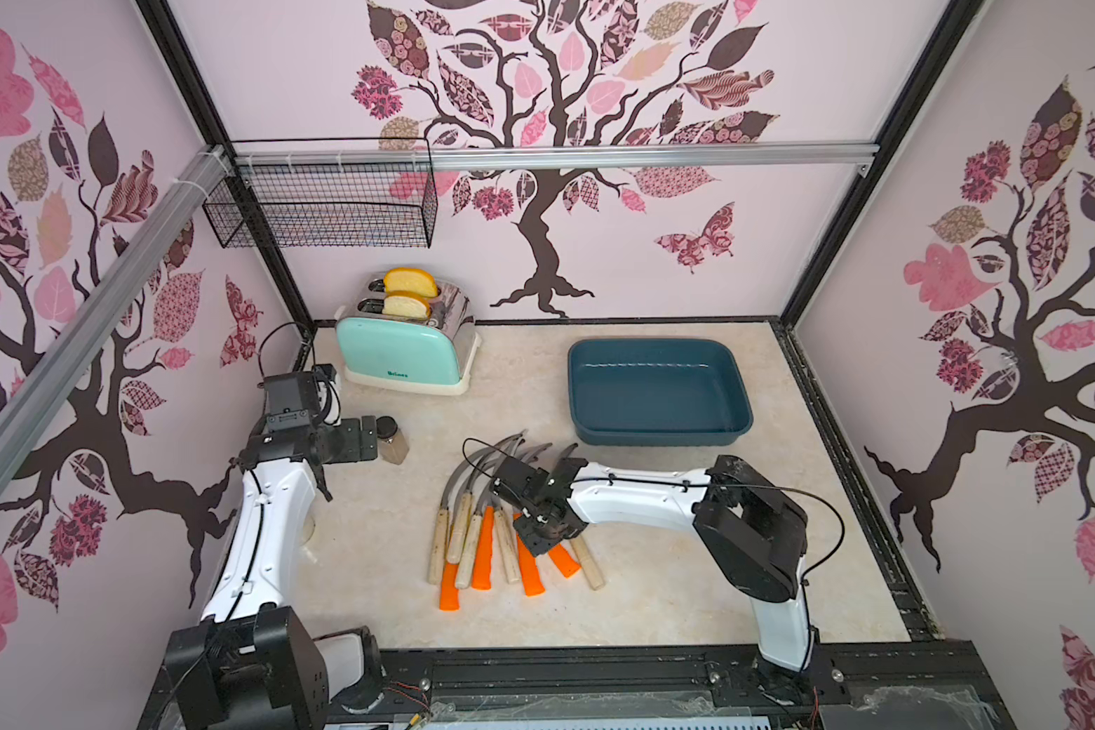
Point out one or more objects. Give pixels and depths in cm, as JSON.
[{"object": "yellow bread slice", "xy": [412, 281], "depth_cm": 102.7}, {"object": "pale bread slice", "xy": [397, 304], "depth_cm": 100.4}, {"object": "black wire basket", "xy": [257, 207], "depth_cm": 99.4}, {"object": "orange handle sickle", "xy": [449, 588], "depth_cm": 83.5}]
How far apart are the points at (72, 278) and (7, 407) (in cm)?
17.9
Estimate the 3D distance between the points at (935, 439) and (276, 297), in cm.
131.0
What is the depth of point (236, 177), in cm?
93.1
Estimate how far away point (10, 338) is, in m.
0.56
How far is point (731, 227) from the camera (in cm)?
109.7
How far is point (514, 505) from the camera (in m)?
0.73
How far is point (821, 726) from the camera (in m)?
0.72
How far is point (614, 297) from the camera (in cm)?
124.4
